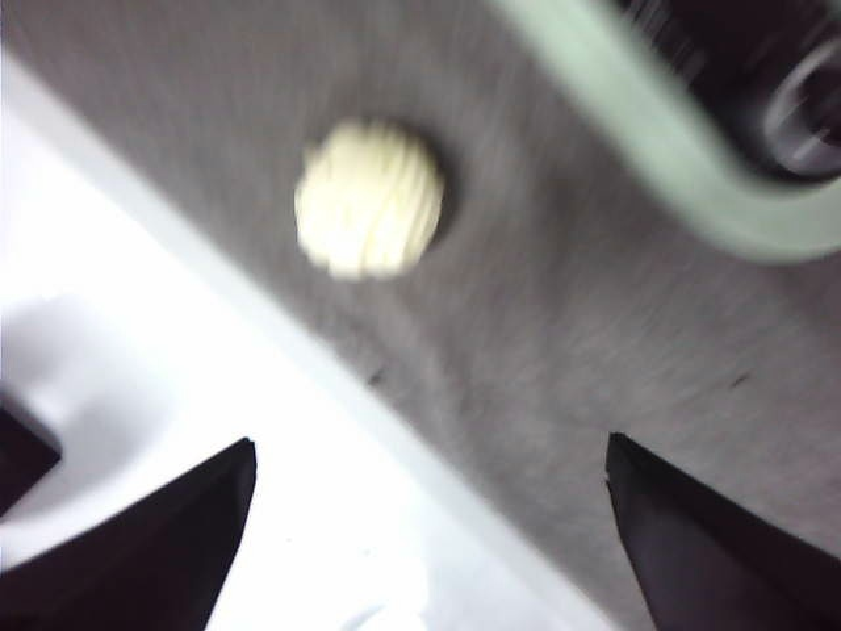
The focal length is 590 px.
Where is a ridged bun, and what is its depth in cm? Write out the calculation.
Position in the image: (368, 197)
Edges: (295, 200), (443, 200)
Span in the image = 443 - 295 = 148 px
True span ~ 5.4 cm
Distance = focal length * true span / span in the image = 590 * 5.4 / 148 = 21.5 cm
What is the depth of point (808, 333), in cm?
25.1
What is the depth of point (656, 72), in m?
0.170
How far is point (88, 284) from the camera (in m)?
0.250
